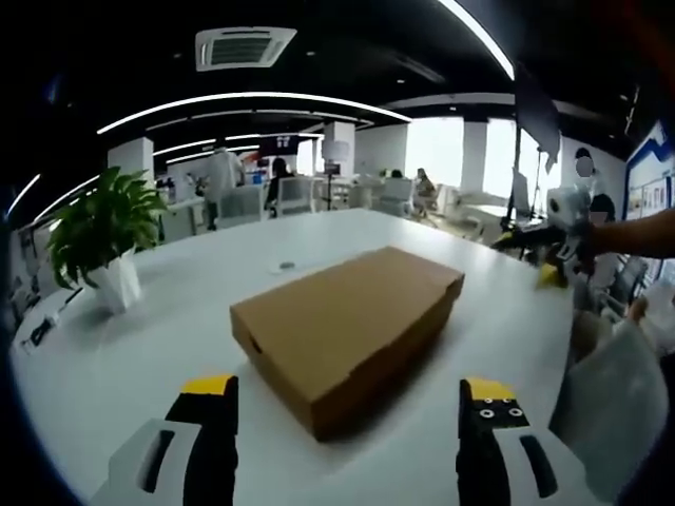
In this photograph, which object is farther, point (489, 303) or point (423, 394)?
point (489, 303)

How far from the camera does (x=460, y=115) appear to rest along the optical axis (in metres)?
3.391

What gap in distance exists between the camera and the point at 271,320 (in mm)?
211

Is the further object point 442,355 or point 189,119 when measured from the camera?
point 189,119

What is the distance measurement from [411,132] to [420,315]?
5.682 m

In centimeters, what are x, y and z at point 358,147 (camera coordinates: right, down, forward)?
(26.5, -371.1, 564.4)

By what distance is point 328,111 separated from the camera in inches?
162.97

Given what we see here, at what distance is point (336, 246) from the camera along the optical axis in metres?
0.680

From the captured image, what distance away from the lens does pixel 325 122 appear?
479.8cm

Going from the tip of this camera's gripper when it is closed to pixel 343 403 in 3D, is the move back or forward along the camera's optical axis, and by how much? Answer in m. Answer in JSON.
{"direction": "forward", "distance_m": 0.049}

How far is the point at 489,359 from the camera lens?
0.271 meters

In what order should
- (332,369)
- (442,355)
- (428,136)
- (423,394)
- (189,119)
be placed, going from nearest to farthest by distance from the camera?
1. (332,369)
2. (423,394)
3. (442,355)
4. (189,119)
5. (428,136)

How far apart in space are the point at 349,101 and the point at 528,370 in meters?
4.703

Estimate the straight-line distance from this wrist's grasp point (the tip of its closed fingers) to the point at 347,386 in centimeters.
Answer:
5.4

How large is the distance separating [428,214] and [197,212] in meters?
4.440

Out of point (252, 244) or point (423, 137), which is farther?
point (423, 137)

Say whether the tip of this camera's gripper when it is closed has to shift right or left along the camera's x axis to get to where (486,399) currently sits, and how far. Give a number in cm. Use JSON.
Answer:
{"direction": "right", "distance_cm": 7.3}

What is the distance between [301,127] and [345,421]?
7.005 metres

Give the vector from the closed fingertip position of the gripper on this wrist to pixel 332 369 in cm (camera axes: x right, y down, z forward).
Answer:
(-1.0, 2.2, 3.9)

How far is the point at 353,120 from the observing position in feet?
15.421

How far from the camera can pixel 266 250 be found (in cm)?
64.7

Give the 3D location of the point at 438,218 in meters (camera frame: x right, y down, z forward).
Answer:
(1.879, -1.209, 4.325)

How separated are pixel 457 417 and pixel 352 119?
594.3cm

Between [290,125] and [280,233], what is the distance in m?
6.285

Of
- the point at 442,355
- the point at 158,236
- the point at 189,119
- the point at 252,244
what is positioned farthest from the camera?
the point at 189,119

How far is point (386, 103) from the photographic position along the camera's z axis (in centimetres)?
373.1

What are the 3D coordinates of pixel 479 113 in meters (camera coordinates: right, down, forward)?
(2.660, -3.325, 3.047)
